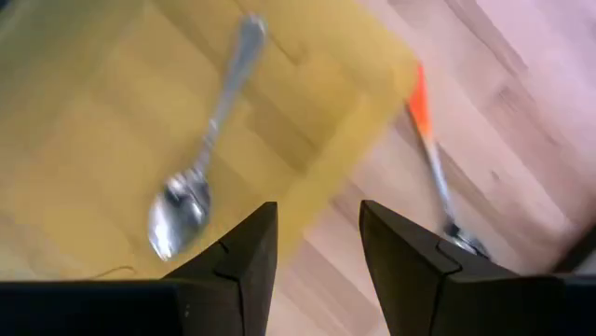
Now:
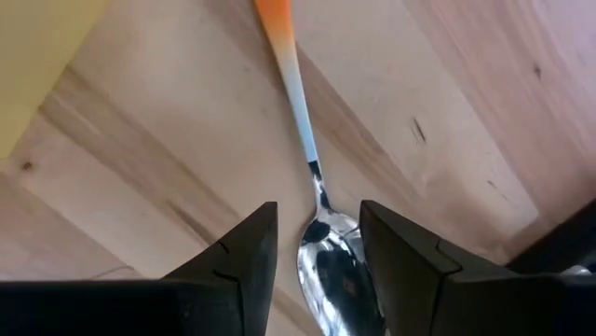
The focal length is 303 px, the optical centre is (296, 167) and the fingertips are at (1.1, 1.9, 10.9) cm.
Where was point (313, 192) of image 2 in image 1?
[443, 216]
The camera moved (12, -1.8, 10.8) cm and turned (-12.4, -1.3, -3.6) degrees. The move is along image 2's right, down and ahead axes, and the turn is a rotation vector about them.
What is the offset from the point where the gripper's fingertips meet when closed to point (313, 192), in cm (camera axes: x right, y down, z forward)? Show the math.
Same point in image 1: (443, 216)
Lens distortion: small
Without the rotation = (443, 216) rotated by (12.4, 1.3, 3.6) degrees = (448, 160)
Parallax in x = 448 - 313 = 135 px
Pixels from centre = 448 - 296 = 152 px
Depth = (focal length * move right - pixels from centre * move ahead) / parallax = (303 * 12 - 152 * 10.8) / 135 = (3636 - 1641.6) / 135 = 1994.4 / 135 = 14.8 cm
Right of the camera = (x - centre x) * depth / focal length = (313 - 296) * 14.8 / 303 = 0.8 cm
Down from the camera = (y - centre y) * depth / focal length = (192 - 167) * 14.8 / 303 = 1.2 cm
From the fingertips = (right, down, depth) - fingertips = (0.8, 1.2, 14.8) - (1.1, 1.9, 10.9) = (-0.3, -0.7, 3.9) cm
Between the fingers? no
